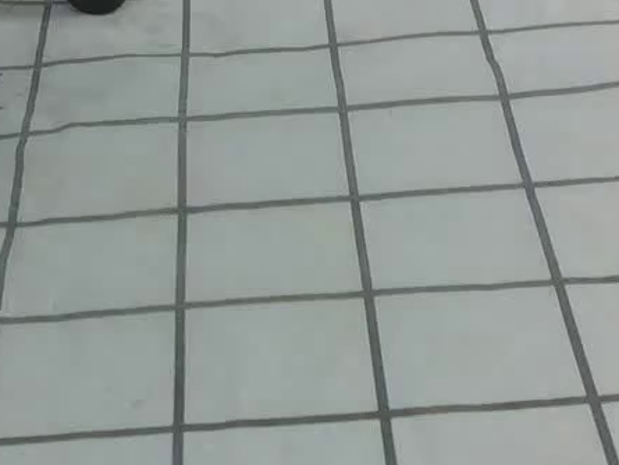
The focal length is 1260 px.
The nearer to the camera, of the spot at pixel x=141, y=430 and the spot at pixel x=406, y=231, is the spot at pixel x=141, y=430.
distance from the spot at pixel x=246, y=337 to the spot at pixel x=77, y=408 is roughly 0.05 meters
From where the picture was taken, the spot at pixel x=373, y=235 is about 0.34 meters away.
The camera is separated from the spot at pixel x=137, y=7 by 0.44 meters.
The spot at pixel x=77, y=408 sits 0.30 meters from the camera.
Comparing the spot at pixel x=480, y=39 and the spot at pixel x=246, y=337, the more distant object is the spot at pixel x=480, y=39.
